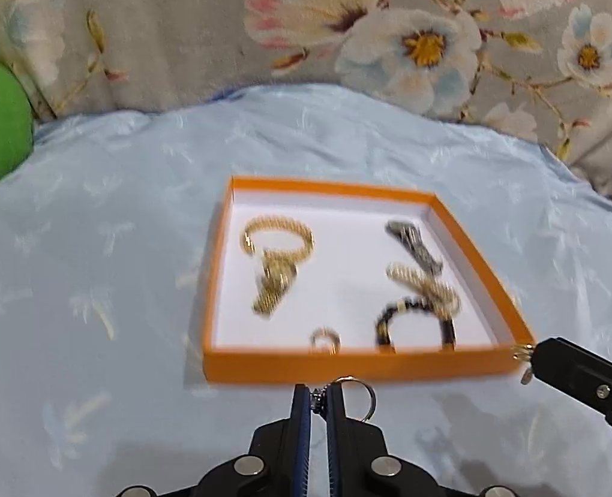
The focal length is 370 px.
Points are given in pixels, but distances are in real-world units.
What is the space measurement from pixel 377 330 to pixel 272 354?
92 mm

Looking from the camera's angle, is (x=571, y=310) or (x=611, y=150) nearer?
(x=571, y=310)

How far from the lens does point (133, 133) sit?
1.444 ft

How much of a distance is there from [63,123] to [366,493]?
2.030ft

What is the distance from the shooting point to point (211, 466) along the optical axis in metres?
0.15

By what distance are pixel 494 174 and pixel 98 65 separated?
0.59 metres

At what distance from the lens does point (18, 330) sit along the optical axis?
0.637 ft

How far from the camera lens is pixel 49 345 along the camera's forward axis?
7.51 inches

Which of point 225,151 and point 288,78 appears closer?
point 225,151

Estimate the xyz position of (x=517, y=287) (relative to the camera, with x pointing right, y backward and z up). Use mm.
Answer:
(199, -306, -31)

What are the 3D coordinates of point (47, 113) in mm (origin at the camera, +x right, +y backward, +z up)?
(-419, -465, 237)

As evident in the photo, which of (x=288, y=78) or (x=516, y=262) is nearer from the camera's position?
(x=516, y=262)

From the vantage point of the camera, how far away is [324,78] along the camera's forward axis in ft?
1.70

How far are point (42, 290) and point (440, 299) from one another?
1.000 ft

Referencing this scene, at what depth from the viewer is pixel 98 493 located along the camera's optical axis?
0.12m

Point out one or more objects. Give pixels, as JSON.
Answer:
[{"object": "small silver earring", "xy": [351, 393]}]

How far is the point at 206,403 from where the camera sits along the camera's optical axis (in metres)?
0.18

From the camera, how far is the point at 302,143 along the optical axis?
0.45 metres
